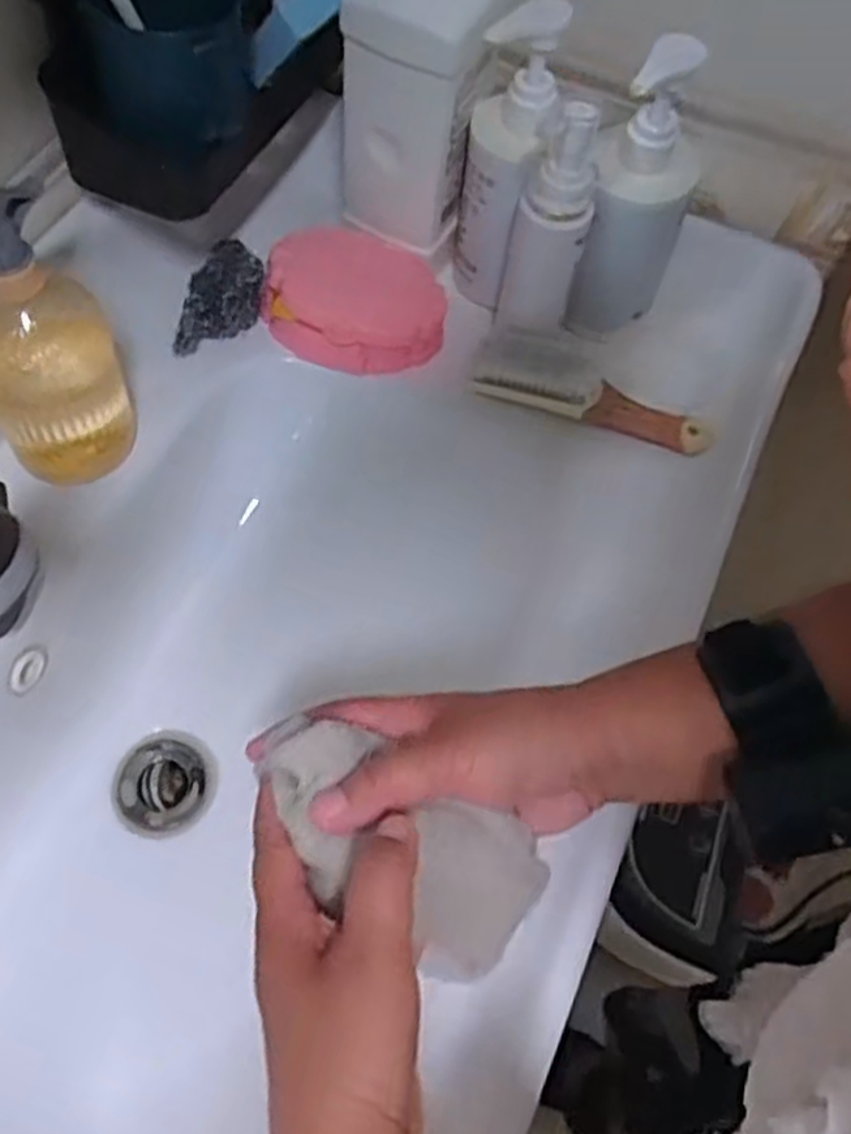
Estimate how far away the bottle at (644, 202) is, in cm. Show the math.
Edges: (667, 34), (613, 333)
Physical span ≈ 18.5 cm
Span in pixels = sqrt((667 - 613)^2 + (333 - 34)^2) = 304 px
Focal length ≈ 930 px
Distance = focal length * physical span / span in pixels = 930 * 18.5 / 304 = 56.6 cm
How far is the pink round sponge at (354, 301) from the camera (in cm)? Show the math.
Edges: (264, 301), (447, 301)
Physical span ≈ 12.6 cm
Span in pixels = 447 - 264 = 183 px
Distance = focal length * physical span / span in pixels = 930 * 12.6 / 183 = 64.0 cm
